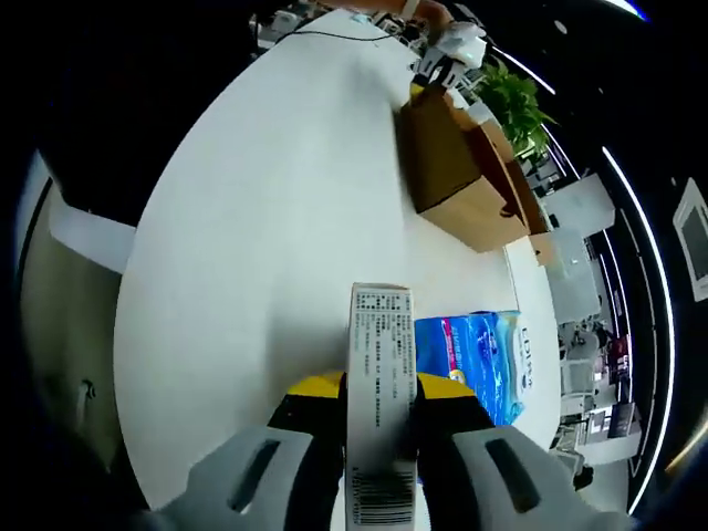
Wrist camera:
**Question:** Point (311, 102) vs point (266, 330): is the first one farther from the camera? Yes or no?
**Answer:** Yes

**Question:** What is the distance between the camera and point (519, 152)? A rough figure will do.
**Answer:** Approximately 25 in

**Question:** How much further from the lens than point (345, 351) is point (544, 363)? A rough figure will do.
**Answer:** Approximately 14 in

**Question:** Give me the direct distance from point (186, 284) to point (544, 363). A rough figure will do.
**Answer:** Approximately 31 in

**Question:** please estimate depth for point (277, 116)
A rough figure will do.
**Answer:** Approximately 7 in

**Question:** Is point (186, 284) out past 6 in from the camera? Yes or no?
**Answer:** No

